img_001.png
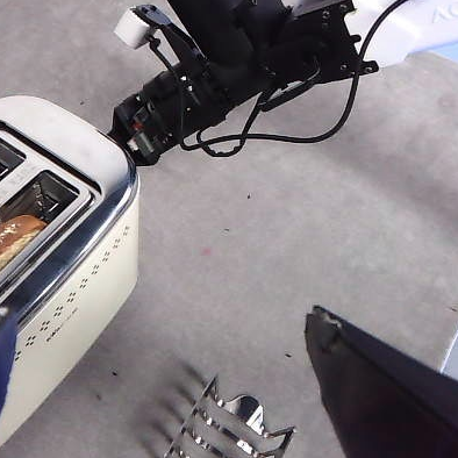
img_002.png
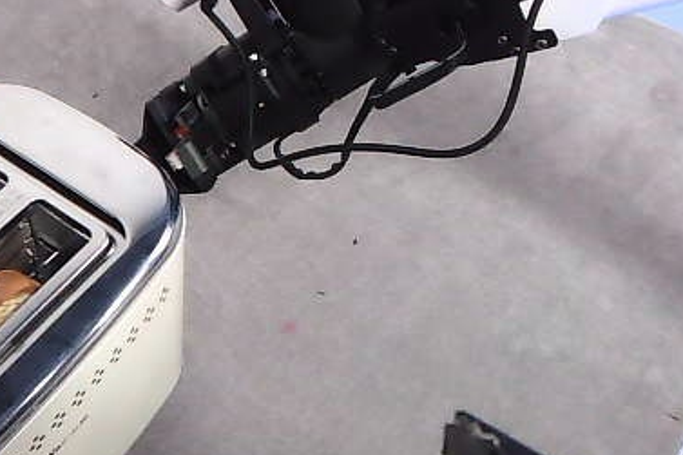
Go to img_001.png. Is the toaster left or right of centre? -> left
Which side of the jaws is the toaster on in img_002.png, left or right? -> left
